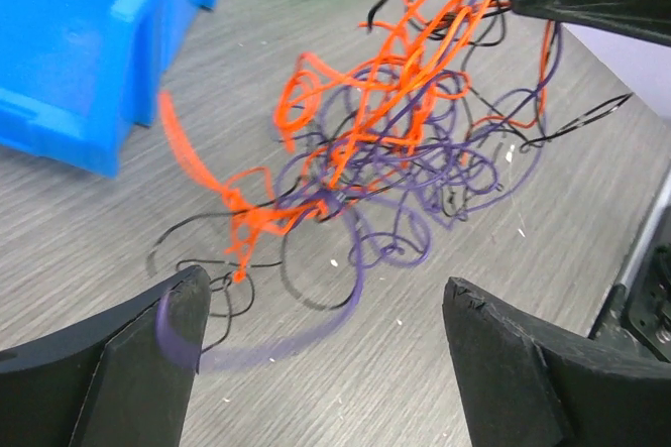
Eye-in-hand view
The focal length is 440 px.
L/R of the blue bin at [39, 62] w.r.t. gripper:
left
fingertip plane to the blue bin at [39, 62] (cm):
19.5
